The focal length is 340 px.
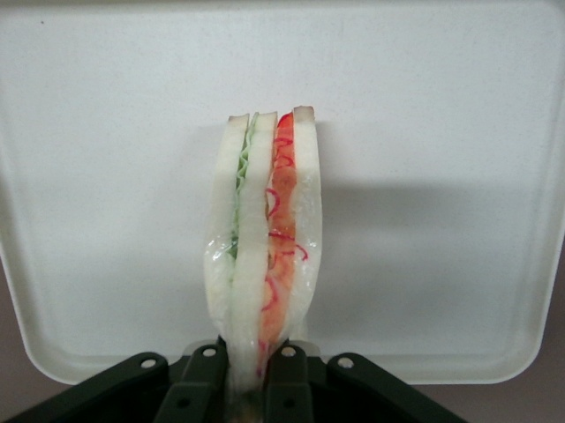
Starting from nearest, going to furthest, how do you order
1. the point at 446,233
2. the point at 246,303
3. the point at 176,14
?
the point at 246,303, the point at 176,14, the point at 446,233

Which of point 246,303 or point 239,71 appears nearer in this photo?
point 246,303

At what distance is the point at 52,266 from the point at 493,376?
341mm

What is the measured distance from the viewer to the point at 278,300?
12.3 centimetres

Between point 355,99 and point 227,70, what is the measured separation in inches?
3.17

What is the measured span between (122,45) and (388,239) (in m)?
0.210

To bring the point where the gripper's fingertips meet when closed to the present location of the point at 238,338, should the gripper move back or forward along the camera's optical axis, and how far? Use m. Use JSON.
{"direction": "back", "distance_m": 0.046}

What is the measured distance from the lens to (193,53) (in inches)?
8.14

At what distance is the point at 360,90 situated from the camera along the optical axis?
8.26 inches

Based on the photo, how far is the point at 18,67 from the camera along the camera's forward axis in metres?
0.211

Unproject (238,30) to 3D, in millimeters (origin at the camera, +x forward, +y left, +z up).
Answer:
(203, 27, 111)

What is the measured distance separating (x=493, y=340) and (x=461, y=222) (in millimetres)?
99

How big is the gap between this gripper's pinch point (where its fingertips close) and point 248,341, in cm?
4.9

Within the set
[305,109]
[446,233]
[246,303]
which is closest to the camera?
[246,303]

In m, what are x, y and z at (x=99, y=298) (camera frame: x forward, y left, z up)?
(0.254, 0.139, -0.062)

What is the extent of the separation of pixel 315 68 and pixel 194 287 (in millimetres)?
171

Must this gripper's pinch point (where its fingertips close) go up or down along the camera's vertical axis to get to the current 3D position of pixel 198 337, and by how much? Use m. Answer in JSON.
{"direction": "down", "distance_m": 0.041}

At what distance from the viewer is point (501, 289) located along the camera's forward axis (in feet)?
0.798

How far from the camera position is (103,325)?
261 mm

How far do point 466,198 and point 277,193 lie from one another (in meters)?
0.147

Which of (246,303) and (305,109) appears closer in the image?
(246,303)

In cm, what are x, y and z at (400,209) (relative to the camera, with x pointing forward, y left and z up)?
(22.9, -7.7, 0.5)

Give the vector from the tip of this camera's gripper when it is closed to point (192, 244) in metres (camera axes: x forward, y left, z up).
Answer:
(0.077, 0.052, 0.032)

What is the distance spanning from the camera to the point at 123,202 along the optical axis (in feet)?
0.766

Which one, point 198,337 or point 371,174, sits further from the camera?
point 198,337

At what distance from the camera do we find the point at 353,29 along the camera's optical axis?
7.90 inches

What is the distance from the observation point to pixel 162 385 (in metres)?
0.107
